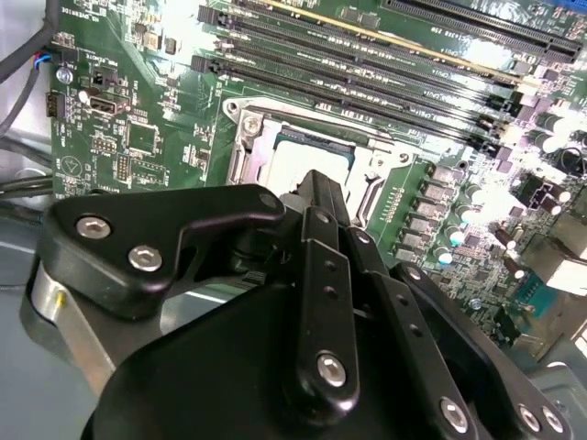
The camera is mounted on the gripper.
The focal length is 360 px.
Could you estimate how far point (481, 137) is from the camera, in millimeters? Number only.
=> 182
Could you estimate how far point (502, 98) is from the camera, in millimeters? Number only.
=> 176
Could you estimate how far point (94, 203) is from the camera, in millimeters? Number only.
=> 80
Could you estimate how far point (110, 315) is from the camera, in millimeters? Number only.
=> 71
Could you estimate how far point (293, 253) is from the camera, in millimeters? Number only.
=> 105
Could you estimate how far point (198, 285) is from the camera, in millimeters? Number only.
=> 107
